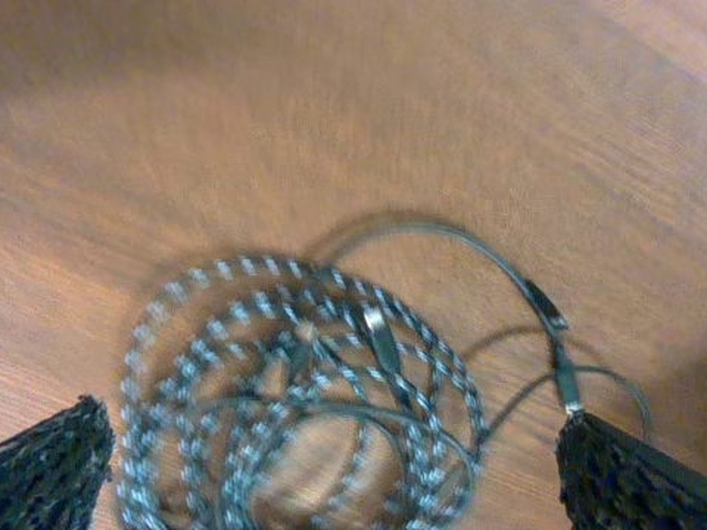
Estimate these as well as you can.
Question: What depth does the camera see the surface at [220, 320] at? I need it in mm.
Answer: About 225 mm

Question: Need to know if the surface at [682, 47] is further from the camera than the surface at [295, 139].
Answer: Yep

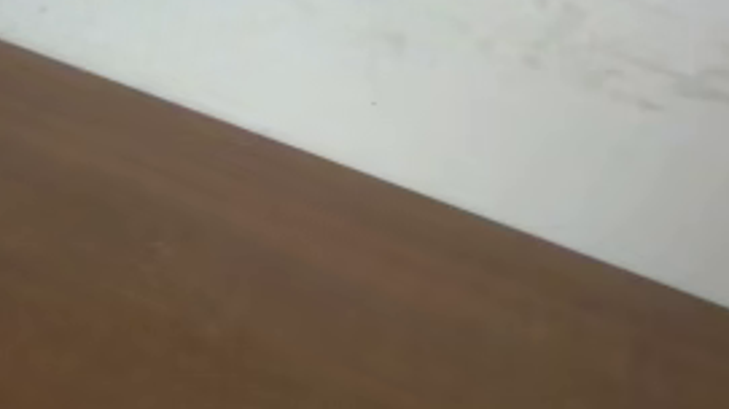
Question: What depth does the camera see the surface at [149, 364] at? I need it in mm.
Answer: About 385 mm

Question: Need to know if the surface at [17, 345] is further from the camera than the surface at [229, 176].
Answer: Nope

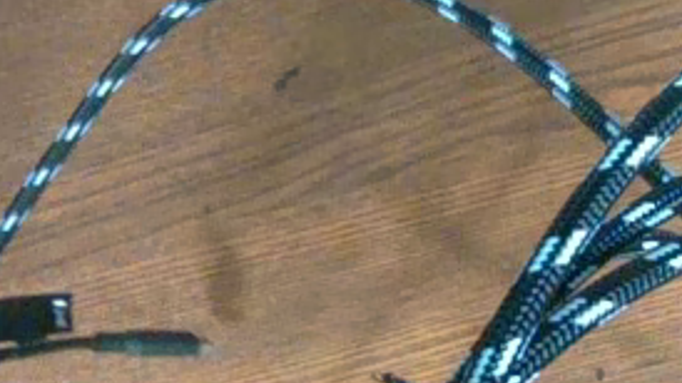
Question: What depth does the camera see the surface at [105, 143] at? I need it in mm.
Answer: About 319 mm

